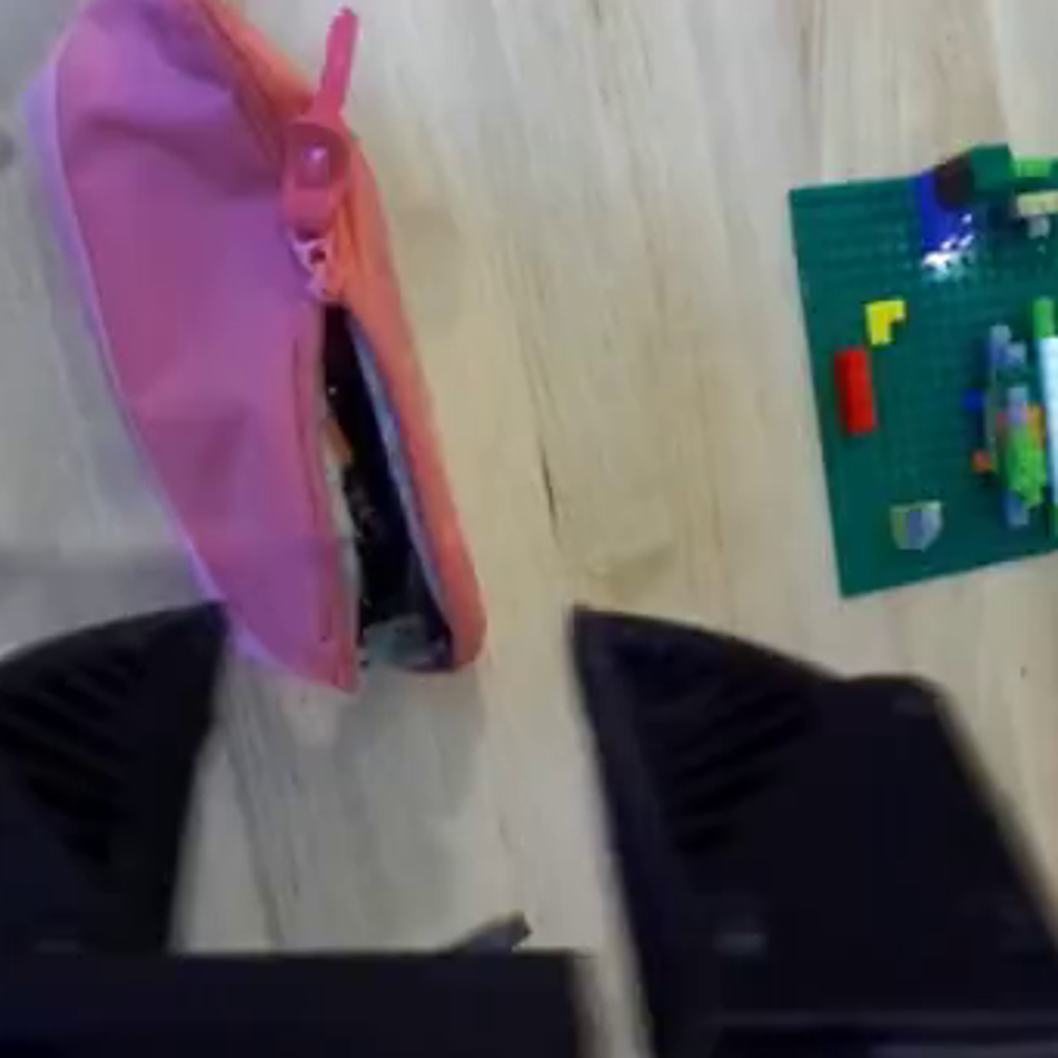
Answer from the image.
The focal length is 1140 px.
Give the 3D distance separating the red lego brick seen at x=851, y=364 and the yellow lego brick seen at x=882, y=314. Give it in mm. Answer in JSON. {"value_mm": 27}
